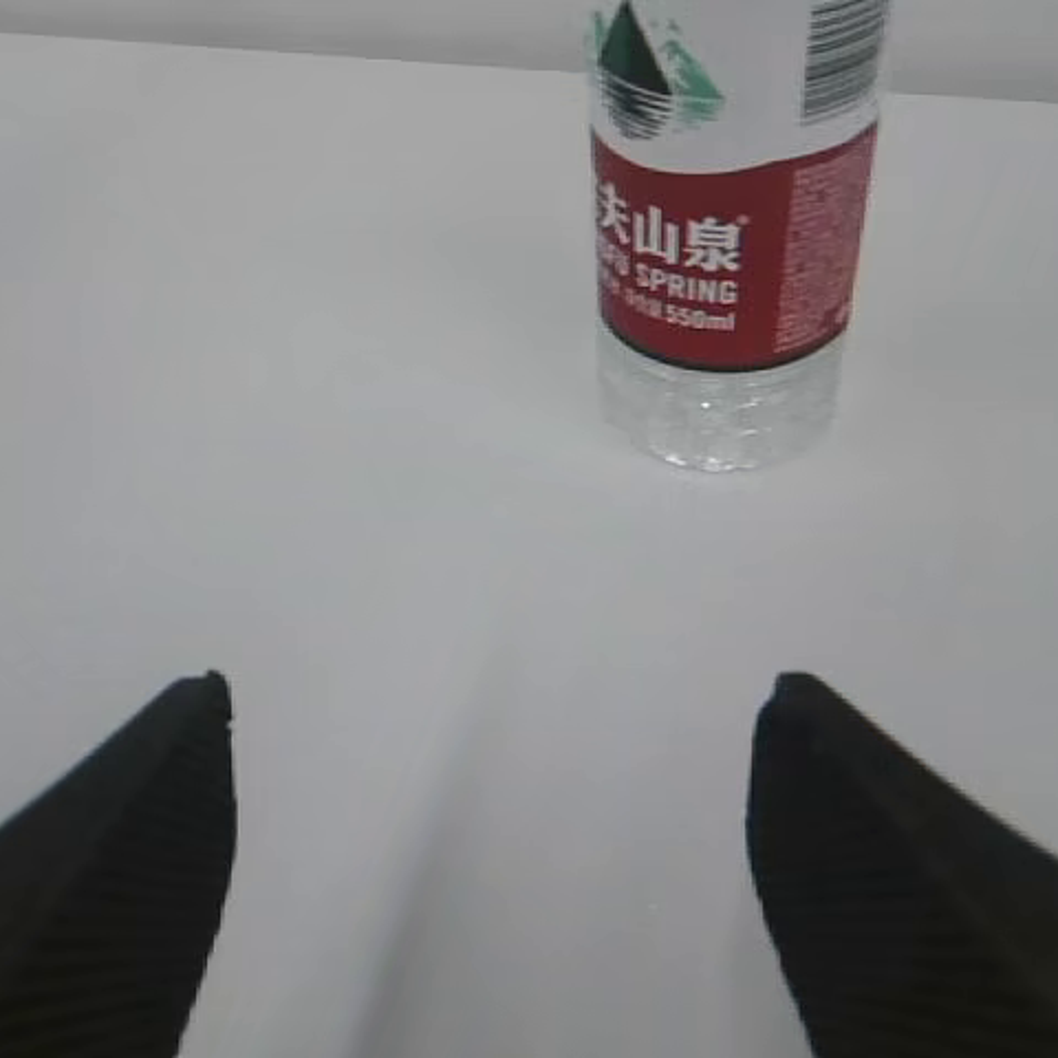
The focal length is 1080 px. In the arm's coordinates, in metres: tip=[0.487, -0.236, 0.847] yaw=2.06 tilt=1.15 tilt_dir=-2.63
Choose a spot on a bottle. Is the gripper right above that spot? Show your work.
Bottle: at (730, 241)
Going straight down, the gripper lands at: (512, 981)
Offset right in the image ≈ 0.053 m
Offset up in the image ≈ 0.130 m
Image right, in the arm's axes = (cos(yaw), sin(yaw)) = (cos(2.06), sin(2.06)) = (-0.470, 0.883)
Image up, in the arm's axes = (-sin(yaw), cos(yaw)) = (-0.883, -0.470)
Move = offset right × image right + offset up × image up = 0.053 × (-0.470, 0.883) + 0.130 × (-0.883, -0.470) = (-0.140, -0.014) m
Goal = tip + move = (0.487, -0.236) + (-0.140, -0.014) = (0.347, -0.250) m
Length of the move = √((-0.140)² + (-0.014)²) = 0.141 m
Lined up (within 0.02 m)? 0.141 ≥ 0.02, so no
